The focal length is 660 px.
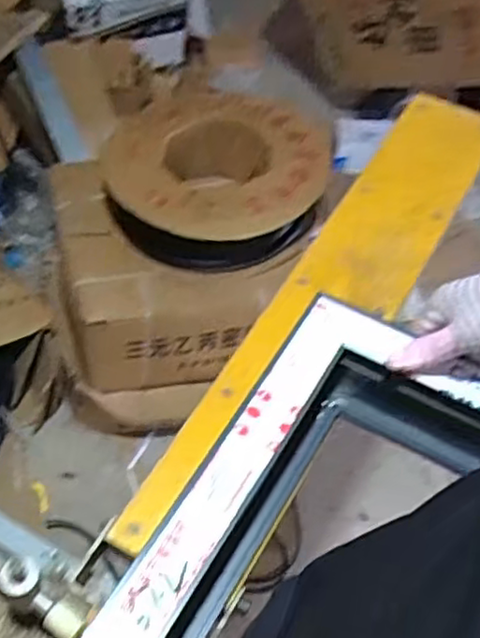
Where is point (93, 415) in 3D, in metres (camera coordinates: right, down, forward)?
(-0.353, 0.230, 1.539)

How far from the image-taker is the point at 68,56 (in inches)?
80.78

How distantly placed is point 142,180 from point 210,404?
0.860 m

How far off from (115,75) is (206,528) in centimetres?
196.4

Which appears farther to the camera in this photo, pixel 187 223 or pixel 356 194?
pixel 187 223

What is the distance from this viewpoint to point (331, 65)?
233.4 centimetres

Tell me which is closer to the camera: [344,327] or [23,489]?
[344,327]

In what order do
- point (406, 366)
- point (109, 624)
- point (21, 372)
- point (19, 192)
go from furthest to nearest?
point (19, 192), point (21, 372), point (406, 366), point (109, 624)

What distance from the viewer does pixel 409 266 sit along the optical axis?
799 millimetres

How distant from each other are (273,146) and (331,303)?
1.003 m

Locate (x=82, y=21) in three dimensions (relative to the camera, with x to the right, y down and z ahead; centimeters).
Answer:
(-47.1, -82.4, 208.6)

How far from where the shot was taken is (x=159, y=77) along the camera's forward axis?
2316 mm

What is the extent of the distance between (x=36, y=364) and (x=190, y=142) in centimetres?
59.4

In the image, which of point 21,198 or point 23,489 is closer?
point 23,489

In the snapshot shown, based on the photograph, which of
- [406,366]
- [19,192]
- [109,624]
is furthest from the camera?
[19,192]

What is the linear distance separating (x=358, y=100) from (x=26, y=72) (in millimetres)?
1303

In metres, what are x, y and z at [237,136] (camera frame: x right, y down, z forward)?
(-0.022, -0.371, 1.572)

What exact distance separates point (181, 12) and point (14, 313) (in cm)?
117.8

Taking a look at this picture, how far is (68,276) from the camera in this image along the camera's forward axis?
1378 millimetres

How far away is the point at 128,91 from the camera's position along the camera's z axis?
223.5cm

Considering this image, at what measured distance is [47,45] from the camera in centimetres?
202.1

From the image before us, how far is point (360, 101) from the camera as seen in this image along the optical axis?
2706 millimetres

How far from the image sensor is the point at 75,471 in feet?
5.013
